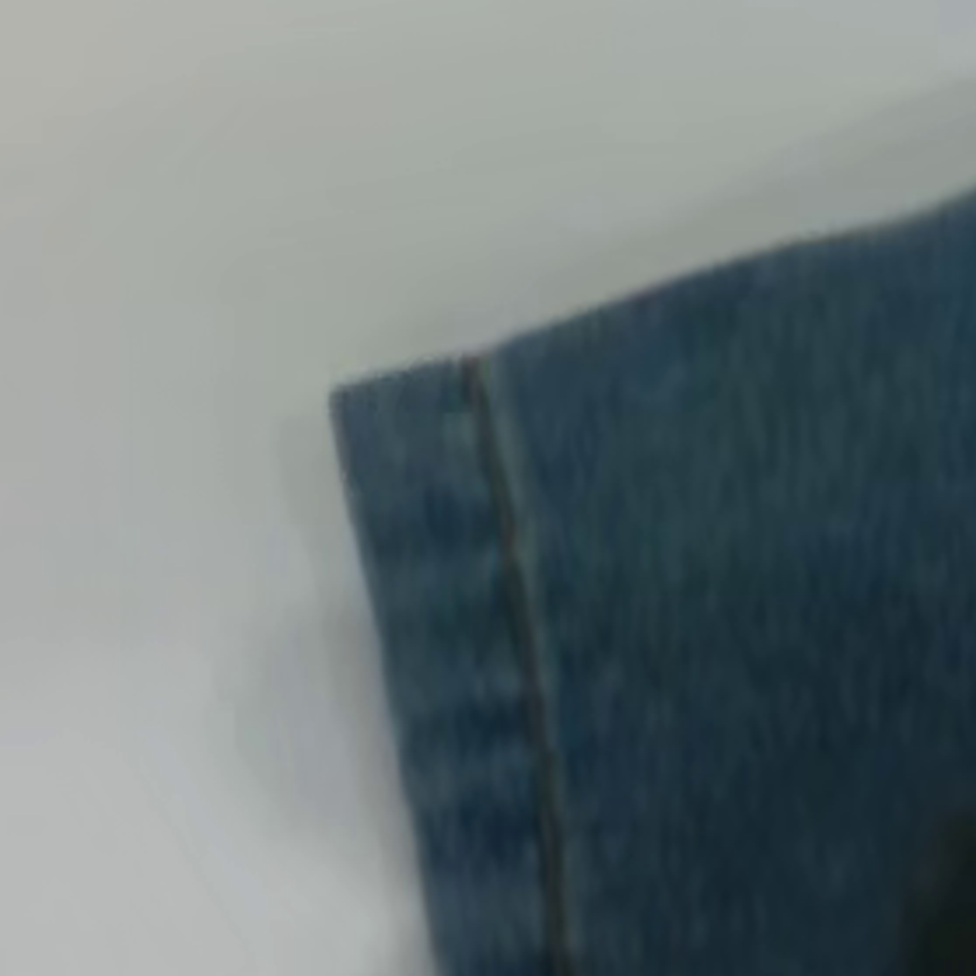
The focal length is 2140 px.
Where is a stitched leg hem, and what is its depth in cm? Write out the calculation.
Pixel: (508, 781)
Edge pixels: (419, 849), (553, 828)
Size in the image = sqrt((553 - 419)^2 + (849 - 828)^2) = 136 px
Physical size: about 1.5 cm
Depth = focal length * physical size / size in the image = 2140 * 1.5 / 136 = 23.6 cm
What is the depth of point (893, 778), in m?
0.226
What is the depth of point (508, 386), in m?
0.238
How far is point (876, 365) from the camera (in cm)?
23.5
